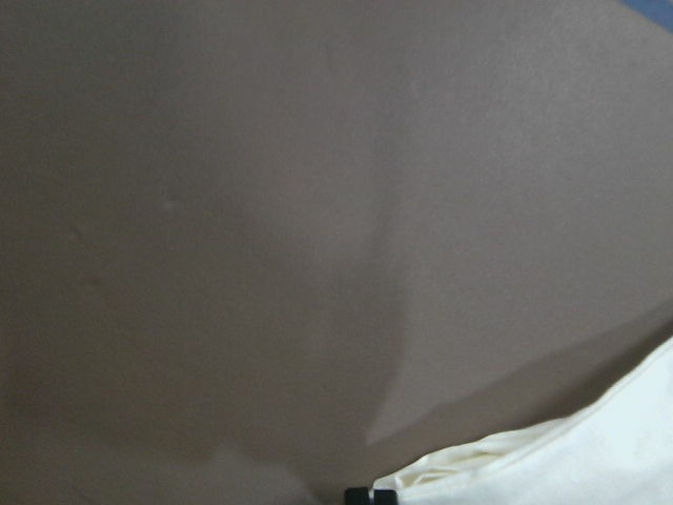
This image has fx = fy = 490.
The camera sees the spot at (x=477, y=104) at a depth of 0.169 m.
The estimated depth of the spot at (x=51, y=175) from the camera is 0.146 m.
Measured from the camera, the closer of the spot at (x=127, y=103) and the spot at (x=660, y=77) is the spot at (x=127, y=103).
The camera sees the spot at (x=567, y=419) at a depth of 0.171 m.
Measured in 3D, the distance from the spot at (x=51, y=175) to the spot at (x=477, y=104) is 0.139 m.
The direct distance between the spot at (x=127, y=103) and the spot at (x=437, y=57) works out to 0.102 m.
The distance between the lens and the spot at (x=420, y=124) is 0.165 m.
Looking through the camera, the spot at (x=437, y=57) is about 0.166 m away.
